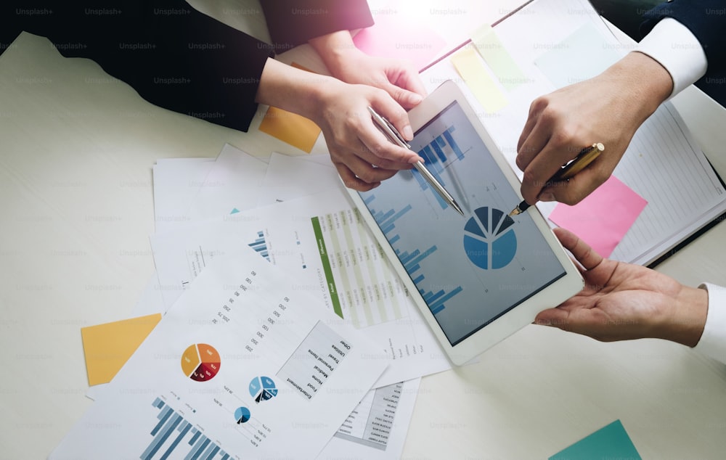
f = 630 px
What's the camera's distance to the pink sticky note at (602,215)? approximately 68.0 cm
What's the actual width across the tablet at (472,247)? approximately 15.3 cm
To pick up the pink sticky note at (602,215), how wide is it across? approximately 6.5 cm
